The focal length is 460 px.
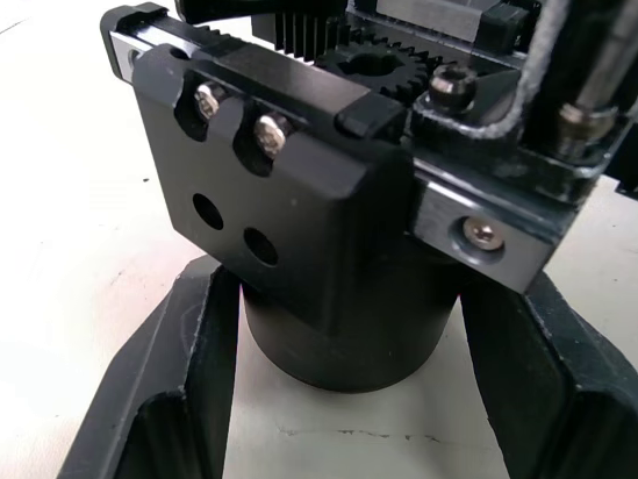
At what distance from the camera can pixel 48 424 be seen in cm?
9.0

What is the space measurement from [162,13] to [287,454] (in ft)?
0.27

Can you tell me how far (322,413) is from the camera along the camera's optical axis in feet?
0.31

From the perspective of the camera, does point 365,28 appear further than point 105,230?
No

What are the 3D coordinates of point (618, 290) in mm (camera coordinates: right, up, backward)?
(75, -13, -115)

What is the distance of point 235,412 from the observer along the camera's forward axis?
0.10 m

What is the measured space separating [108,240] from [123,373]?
7.4cm

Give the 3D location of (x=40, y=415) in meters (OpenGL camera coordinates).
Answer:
(-0.057, -0.036, -0.091)

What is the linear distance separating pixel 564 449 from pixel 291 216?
49mm

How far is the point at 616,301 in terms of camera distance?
11.2 centimetres

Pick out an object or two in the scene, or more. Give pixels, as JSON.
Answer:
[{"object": "shiny metal shaft", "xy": [625, 41]}]

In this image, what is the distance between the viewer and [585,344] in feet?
0.21

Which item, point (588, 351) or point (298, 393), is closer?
point (588, 351)

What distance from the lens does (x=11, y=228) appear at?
0.13 meters

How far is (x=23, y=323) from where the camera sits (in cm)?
10.7

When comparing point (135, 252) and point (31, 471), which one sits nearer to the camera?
point (31, 471)

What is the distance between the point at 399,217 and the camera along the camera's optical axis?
0.06 m

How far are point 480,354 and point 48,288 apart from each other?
0.10 m
